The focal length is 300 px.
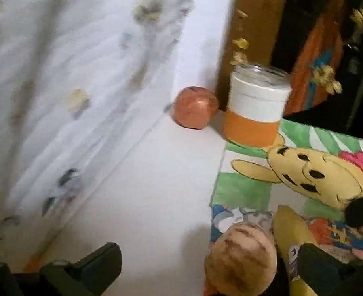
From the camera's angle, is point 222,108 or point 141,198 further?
point 222,108

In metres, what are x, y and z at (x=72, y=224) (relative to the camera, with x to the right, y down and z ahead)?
(-0.092, 0.061, 0.228)

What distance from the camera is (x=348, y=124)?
2.201 meters

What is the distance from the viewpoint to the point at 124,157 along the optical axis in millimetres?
331

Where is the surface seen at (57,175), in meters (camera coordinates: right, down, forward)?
(-0.074, 0.015, 0.163)

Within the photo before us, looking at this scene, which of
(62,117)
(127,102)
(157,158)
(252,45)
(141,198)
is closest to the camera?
(62,117)

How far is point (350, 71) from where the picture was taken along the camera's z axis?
1.604 meters

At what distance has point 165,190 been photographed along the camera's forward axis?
0.296 metres

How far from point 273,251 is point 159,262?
0.087m

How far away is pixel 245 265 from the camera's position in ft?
0.559

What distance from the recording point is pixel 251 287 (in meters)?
0.170

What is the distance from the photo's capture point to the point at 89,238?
8.69 inches

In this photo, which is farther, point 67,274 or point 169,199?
point 169,199

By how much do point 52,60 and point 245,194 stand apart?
0.237m

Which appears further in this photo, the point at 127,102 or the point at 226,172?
the point at 226,172

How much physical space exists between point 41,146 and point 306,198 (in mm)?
286

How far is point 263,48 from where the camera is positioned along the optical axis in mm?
430

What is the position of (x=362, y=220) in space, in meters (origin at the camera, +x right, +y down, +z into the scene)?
(0.108, 0.042, 0.147)

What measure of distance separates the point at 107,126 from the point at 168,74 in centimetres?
25.6

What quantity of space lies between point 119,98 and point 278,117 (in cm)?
26.4

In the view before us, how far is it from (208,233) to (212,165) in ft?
0.395

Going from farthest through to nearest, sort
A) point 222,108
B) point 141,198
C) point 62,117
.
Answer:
point 222,108
point 141,198
point 62,117

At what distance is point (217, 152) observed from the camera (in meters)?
0.386
